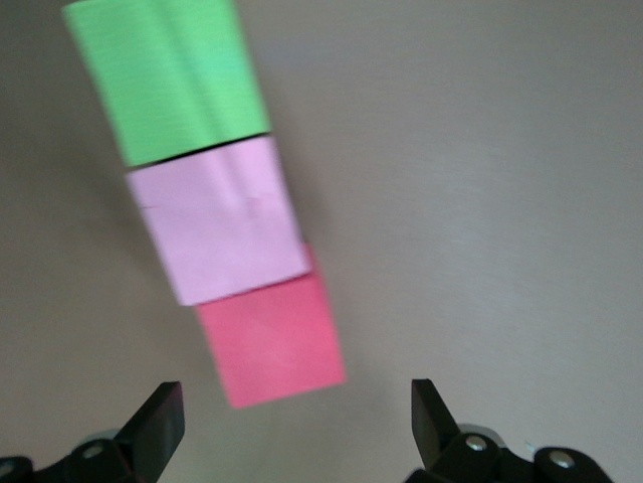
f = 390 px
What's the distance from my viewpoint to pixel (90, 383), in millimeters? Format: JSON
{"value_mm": 267}
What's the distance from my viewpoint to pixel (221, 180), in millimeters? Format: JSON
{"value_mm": 165}
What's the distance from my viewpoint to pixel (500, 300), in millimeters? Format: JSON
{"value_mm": 252}
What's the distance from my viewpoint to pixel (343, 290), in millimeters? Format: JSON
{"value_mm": 248}
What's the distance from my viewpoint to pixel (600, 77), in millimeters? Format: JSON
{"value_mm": 212}
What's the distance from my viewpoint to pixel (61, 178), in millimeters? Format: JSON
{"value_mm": 225}
